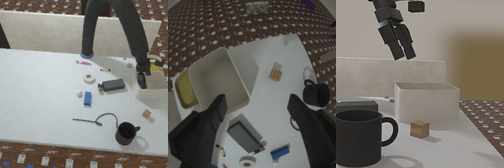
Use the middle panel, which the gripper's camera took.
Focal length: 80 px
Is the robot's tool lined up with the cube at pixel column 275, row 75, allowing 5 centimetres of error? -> no
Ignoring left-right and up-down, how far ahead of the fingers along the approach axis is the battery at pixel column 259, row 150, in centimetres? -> 4
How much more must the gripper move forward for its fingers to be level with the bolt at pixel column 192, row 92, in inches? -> 5
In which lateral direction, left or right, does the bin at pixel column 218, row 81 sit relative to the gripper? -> left
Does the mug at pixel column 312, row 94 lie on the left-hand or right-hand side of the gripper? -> right
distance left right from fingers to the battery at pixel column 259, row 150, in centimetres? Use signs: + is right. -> +2
